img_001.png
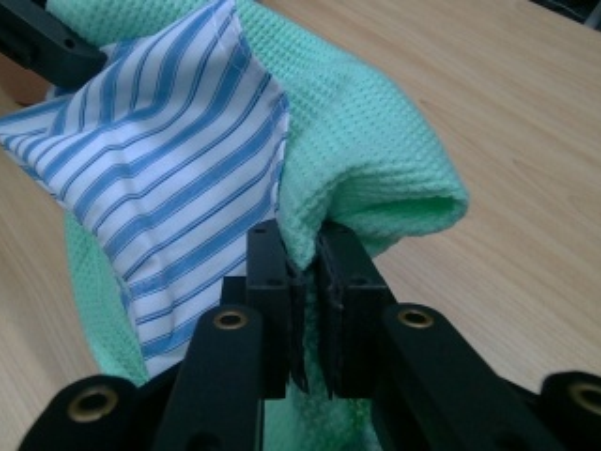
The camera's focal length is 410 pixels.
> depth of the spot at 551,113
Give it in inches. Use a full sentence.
In camera coordinates, the spot at 551,113 has a depth of 12.3 in.
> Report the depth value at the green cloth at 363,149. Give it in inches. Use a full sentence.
From the look of it, the green cloth at 363,149 is 3.5 in from the camera.
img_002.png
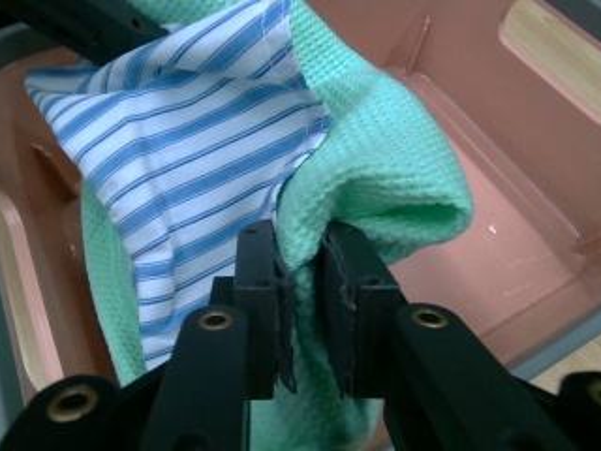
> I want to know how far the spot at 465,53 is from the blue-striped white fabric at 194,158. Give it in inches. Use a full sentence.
The vector from the spot at 465,53 to the blue-striped white fabric at 194,158 has a length of 8.5 in.
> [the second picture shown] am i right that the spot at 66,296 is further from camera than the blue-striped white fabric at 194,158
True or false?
True
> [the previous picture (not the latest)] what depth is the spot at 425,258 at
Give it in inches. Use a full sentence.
Measured from the camera, the spot at 425,258 is 9.4 in away.
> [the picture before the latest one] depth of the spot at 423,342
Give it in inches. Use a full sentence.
The spot at 423,342 appears at a camera distance of 2.5 in.
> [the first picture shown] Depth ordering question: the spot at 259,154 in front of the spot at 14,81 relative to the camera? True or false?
True
